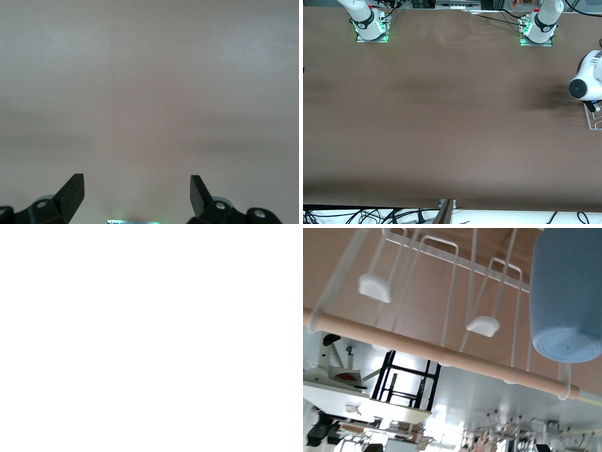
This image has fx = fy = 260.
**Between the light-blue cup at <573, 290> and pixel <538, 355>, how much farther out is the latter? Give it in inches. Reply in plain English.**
Pixel <538, 355> sits 15.2 inches further back.

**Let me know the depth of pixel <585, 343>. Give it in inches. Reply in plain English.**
Around 6.8 inches.

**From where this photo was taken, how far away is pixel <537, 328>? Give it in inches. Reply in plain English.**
Estimated at 7.5 inches.

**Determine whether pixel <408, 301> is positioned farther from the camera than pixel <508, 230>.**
Yes

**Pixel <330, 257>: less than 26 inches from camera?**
Yes

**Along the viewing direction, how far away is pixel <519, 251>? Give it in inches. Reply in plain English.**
It's roughly 12.1 inches from the lens.

